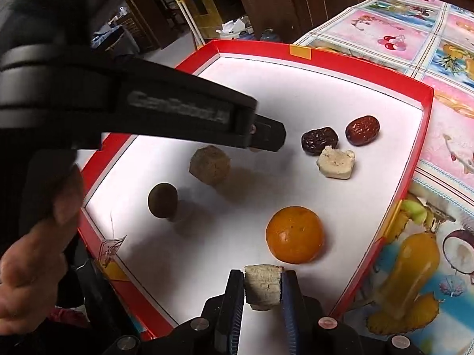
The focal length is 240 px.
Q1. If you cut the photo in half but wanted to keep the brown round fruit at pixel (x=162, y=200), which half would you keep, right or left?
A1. left

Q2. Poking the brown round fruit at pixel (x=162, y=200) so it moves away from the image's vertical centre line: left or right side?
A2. right

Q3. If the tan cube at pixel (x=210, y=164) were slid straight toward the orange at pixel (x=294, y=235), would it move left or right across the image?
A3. right

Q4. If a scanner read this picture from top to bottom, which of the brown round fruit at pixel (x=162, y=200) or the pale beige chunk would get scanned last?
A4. the pale beige chunk

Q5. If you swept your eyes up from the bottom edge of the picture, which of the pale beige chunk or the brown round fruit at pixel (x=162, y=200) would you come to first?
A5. the pale beige chunk

